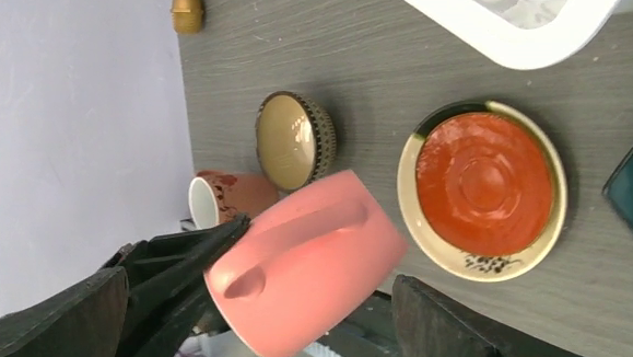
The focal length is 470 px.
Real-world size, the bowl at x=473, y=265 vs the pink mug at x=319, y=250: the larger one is the bowl.
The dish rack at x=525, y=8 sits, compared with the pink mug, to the right in the photo.
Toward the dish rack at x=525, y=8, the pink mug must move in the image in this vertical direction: up.
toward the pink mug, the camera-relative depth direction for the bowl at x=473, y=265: closer
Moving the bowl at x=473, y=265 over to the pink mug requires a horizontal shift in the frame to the left.
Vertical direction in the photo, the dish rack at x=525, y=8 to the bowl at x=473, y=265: down.
